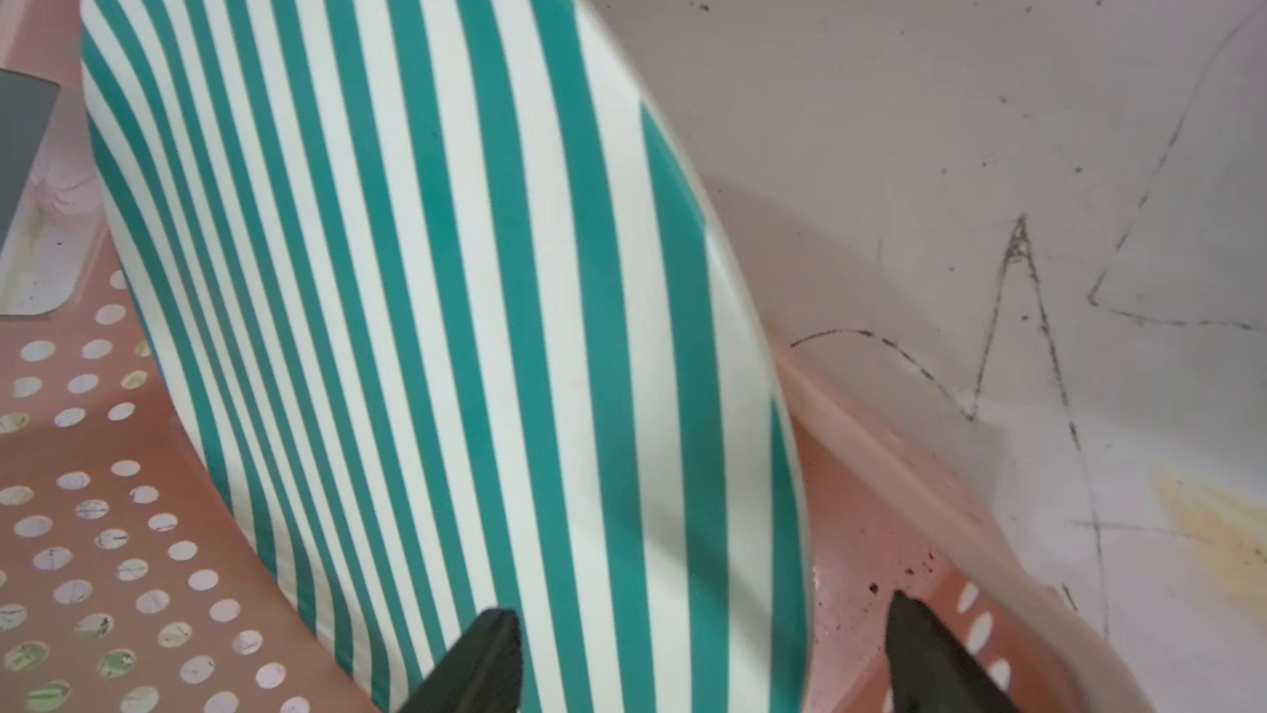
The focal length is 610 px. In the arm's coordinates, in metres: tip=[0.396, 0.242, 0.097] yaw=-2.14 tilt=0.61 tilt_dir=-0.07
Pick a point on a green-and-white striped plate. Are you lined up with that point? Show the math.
Green-and-white striped plate: at (454, 331)
Where the gripper would land if lowered vertically: (722, 606)
Error right in the image: about -0.060 m
Error up in the image: about 0.045 m
Image right, in the arm's axes = (cos(yaw), sin(yaw)) = (cos(-2.14), sin(-2.14)) = (-0.539, -0.842)
Image up, in the arm's axes = (-sin(yaw), cos(yaw)) = (0.842, -0.539)
Move = error right * image right + error up * image up = -0.060 * (-0.539, -0.842) + 0.045 * (0.842, -0.539) = (0.070, 0.026) m
New position = tip + move = (0.396, 0.242) + (0.070, 0.026) = (0.466, 0.268) m
Length of the move = sqrt(0.070^2 + 0.026^2) = 0.075 m
Lined up (within 0.02 m)? 0.075 >= 0.02, so no
